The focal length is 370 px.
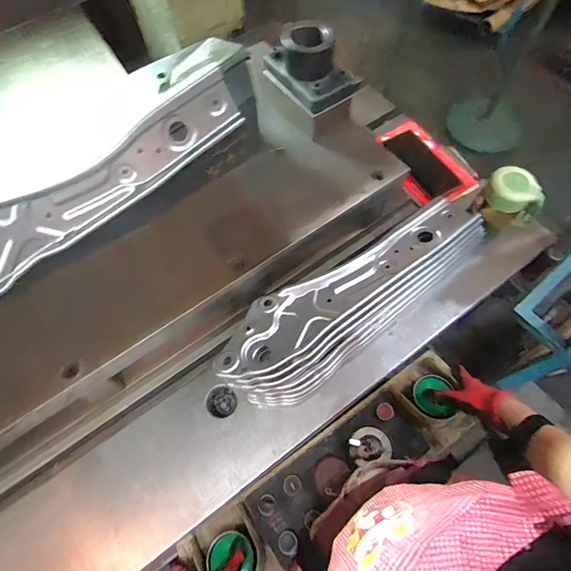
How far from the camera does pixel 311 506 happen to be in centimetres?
60.1

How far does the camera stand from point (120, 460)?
523 mm

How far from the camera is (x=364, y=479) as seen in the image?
562mm

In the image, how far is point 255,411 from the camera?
549mm

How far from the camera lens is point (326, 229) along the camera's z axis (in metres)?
0.595

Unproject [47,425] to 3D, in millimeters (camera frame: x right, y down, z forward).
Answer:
(-322, 190, 504)

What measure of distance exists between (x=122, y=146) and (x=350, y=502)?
540 mm

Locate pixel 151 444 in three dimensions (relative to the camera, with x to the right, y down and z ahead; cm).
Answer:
(-19.2, 22.9, 53.5)

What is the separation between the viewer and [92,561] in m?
0.466

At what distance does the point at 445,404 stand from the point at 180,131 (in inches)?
22.86

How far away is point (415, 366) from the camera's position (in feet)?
2.359

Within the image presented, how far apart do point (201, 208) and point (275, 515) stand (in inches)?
19.48

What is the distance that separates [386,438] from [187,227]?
0.483m

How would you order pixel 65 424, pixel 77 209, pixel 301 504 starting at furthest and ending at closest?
pixel 301 504
pixel 65 424
pixel 77 209

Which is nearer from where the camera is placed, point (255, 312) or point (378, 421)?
point (255, 312)

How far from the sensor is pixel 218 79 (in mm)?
452

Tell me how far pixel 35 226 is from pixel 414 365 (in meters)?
0.648

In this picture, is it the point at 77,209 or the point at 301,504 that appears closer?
the point at 77,209

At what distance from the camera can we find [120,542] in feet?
1.566

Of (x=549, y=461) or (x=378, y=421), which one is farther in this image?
(x=378, y=421)

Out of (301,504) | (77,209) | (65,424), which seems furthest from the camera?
(301,504)

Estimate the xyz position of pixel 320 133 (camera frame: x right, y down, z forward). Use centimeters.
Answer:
(5.5, -24.1, 59.0)

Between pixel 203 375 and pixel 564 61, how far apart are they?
2.490m
